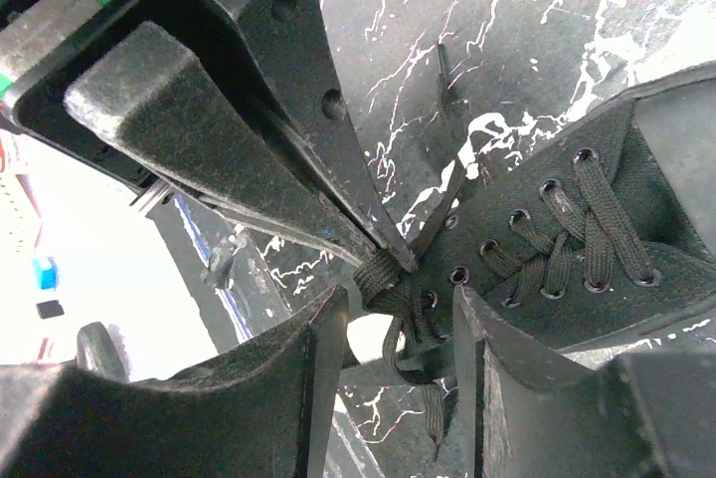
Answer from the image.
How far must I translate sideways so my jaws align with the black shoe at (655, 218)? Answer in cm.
8.5 cm to the right.
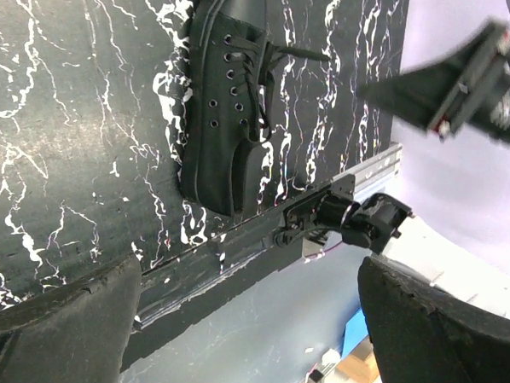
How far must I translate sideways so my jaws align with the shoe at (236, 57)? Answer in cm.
1.5 cm to the left.
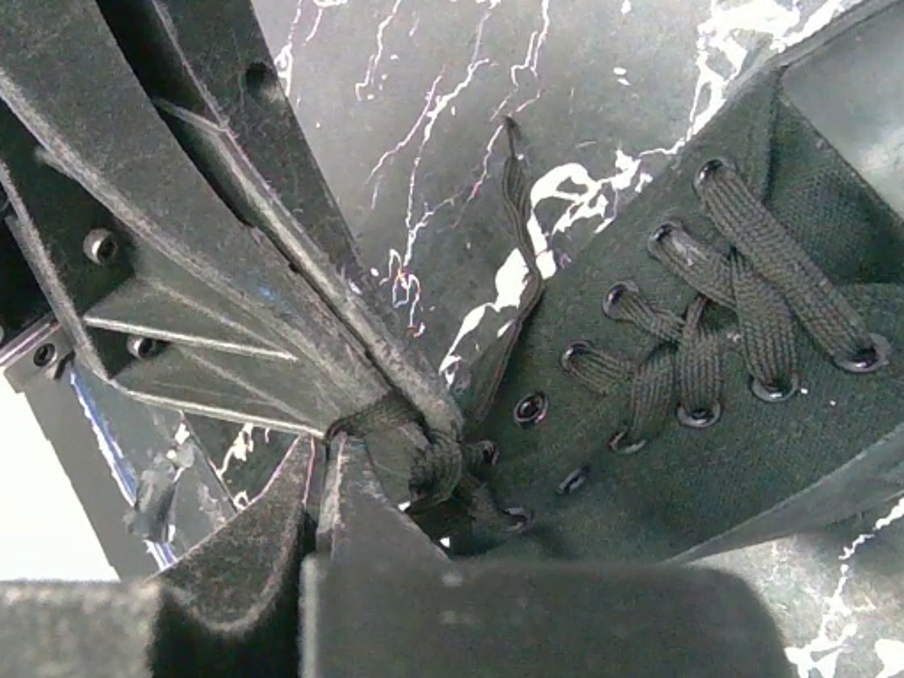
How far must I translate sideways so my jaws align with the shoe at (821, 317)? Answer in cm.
9.5 cm to the right.
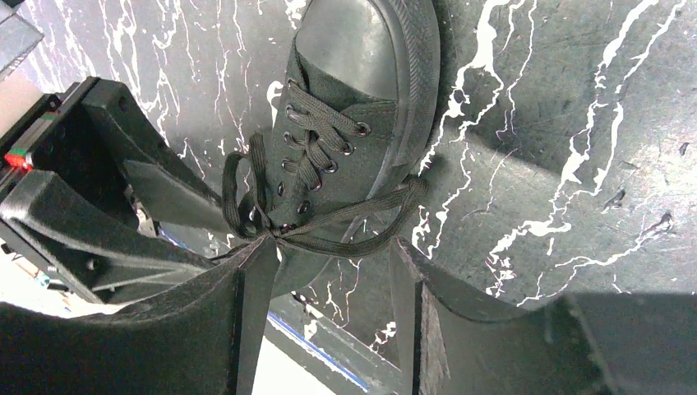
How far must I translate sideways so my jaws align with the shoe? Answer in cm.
0.4 cm to the right.
